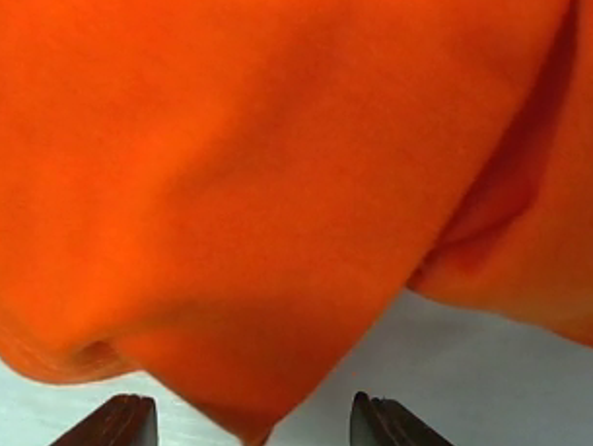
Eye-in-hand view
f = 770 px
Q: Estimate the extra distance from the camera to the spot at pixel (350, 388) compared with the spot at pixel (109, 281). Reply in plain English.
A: by 37 mm
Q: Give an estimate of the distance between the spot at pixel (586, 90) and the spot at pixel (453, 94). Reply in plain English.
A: They're about 17 mm apart.
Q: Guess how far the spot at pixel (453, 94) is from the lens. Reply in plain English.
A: Maybe 103 mm.
